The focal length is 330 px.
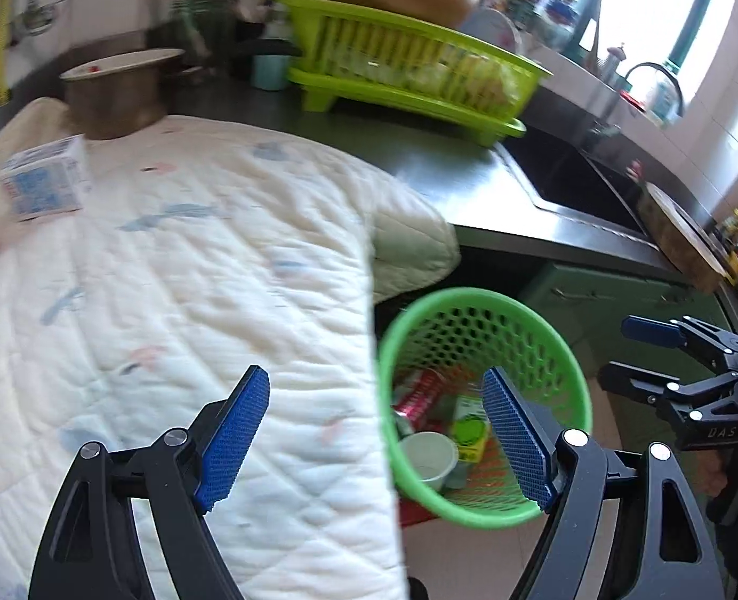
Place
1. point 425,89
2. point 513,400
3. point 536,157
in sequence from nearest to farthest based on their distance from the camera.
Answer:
point 513,400, point 425,89, point 536,157

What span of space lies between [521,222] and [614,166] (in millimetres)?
819

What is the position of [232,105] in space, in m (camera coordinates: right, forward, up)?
(-0.203, 0.392, 0.282)

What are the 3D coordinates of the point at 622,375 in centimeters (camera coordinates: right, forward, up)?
(14.1, 14.0, -4.5)

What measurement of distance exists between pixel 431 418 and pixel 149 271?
369 millimetres

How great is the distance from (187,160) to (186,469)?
0.33 meters

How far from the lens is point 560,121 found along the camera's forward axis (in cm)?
71.8

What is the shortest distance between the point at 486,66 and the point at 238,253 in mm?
429

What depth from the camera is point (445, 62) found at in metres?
0.37

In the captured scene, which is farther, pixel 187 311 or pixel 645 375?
pixel 187 311

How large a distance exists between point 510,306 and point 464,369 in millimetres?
138

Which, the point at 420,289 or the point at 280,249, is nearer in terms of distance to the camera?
the point at 280,249

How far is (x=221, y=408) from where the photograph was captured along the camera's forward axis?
8.8 cm

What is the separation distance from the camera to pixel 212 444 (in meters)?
0.07

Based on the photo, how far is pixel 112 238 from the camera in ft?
0.70

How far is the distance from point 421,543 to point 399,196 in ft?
3.02

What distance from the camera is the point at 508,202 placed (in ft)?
1.34

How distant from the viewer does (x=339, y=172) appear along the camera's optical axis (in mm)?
319

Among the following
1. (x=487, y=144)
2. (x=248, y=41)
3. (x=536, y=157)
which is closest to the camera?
(x=248, y=41)

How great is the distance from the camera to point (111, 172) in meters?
0.25

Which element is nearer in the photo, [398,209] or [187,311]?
[187,311]

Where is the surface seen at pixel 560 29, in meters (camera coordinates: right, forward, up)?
(0.497, 0.522, 0.697)

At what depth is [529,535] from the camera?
2.606 ft
